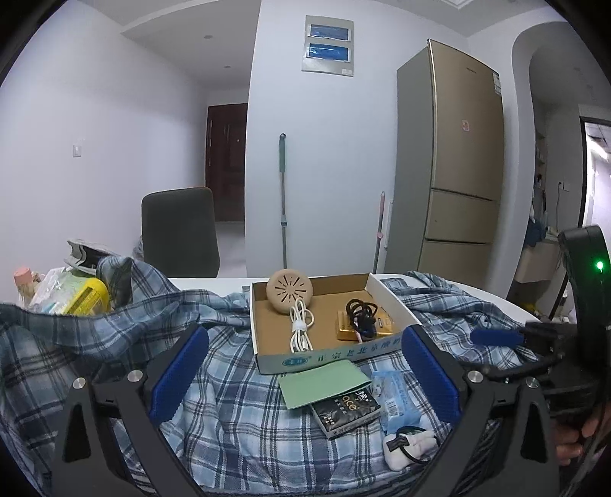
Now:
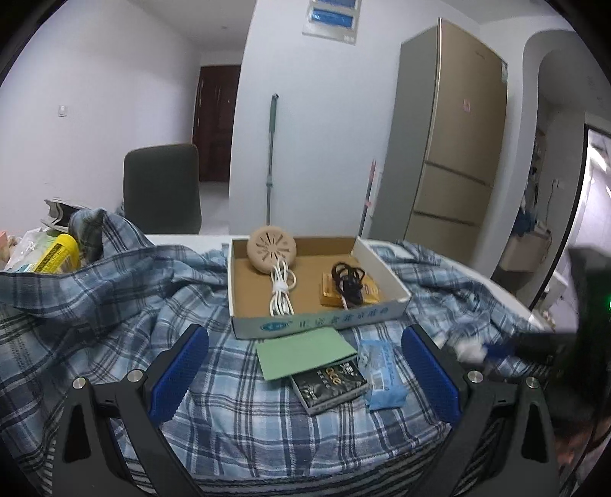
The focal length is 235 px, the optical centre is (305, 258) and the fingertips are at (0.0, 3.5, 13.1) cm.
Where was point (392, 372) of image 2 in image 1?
[405, 398]
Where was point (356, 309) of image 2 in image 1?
[370, 341]
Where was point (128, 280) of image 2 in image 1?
[158, 322]
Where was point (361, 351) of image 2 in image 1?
[374, 382]
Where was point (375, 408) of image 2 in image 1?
[392, 432]
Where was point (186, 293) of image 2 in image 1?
[212, 333]
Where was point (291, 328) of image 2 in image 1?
[310, 363]
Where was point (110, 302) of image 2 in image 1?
[140, 341]
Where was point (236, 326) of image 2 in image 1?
[260, 362]
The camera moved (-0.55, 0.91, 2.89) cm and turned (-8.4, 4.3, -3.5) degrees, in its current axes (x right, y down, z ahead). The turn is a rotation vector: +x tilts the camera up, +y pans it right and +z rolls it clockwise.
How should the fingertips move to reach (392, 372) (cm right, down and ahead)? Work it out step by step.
Match in image 1: (405, 398)
Lens distortion: too large to triangulate
Depth ≈ 20.5 cm
Right of the camera ≈ 8.8 cm
Down from the camera ≈ 11.5 cm
From the fingertips = (right, down, depth) - fingertips = (8.8, 11.5, 20.5) - (0.0, 3.5, 13.1) = (8.8, 8.0, 7.4) cm
Between the fingers? no
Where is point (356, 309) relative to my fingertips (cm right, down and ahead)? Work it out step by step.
Match in image 1: (370, 341)
Lens distortion: too large to triangulate
Depth ≈ 27.7 cm
Right of the camera ≈ 6.3 cm
Down from the camera ≈ 6.2 cm
From the fingertips = (right, down, depth) - fingertips = (6.3, 6.2, 27.7) - (0.0, 3.5, 13.1) = (6.3, 2.7, 14.6) cm
Between the fingers? no
